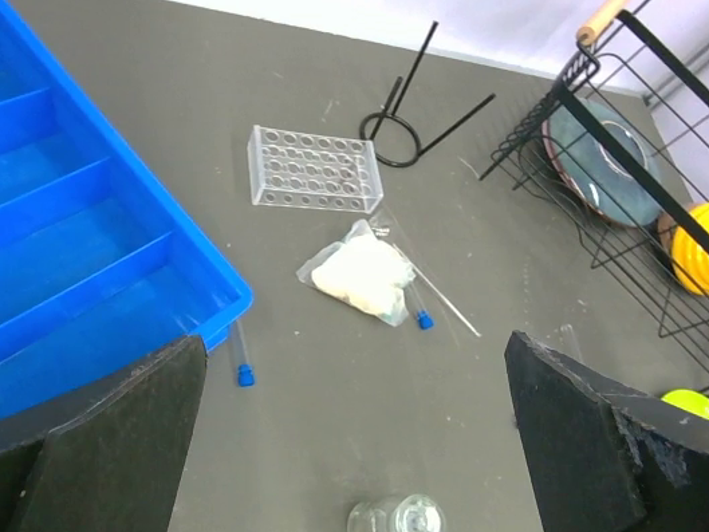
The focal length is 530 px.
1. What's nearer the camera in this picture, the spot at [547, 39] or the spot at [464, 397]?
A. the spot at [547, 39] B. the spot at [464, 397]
B
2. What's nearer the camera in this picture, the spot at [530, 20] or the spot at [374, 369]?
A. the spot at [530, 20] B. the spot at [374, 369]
B
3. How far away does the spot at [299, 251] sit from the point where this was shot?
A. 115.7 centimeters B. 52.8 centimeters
B
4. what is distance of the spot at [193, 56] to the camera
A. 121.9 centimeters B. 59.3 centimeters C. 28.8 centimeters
B
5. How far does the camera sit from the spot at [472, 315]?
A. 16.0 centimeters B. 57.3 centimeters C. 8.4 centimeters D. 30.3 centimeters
B
